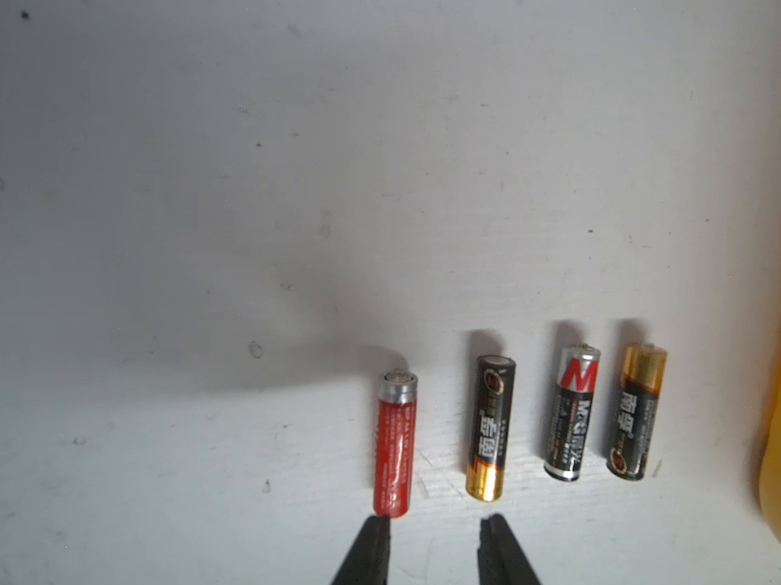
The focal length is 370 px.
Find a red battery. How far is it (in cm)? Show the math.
Pixel: (397, 386)
Edge pixels: (392, 516), (398, 370)
Size in the image = sqrt((398 - 392)**2 + (516 - 370)**2) = 146 px
True size ~ 5.0 cm
Distance from the camera = focal length * true size / size in the image = 370 * 5.0 / 146 = 12.7 cm
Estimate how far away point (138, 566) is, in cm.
13.3
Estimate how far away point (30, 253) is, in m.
0.111
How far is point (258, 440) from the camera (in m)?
0.131
